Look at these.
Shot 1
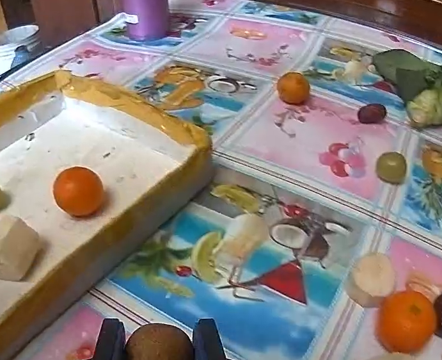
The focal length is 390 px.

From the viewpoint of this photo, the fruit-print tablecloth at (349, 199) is 281 millimetres away.
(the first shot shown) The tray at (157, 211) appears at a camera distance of 241 millimetres.
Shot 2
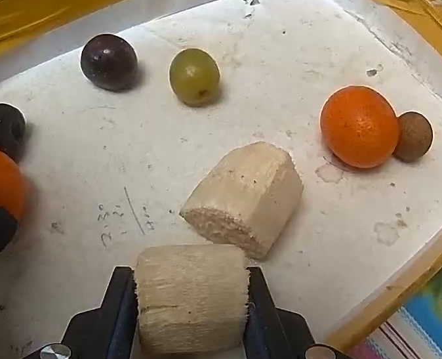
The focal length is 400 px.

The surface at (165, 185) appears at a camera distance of 161 millimetres.
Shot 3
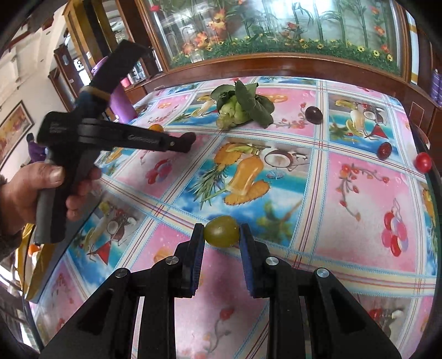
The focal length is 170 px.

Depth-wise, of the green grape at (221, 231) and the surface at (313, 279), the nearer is the surface at (313, 279).
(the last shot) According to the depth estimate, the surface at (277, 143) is 202 millimetres from the camera.
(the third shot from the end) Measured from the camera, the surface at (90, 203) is 249 millimetres away.
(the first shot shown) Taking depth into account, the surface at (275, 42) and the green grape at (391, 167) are 273 millimetres apart.
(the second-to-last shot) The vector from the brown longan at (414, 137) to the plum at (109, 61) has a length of 140 millimetres.
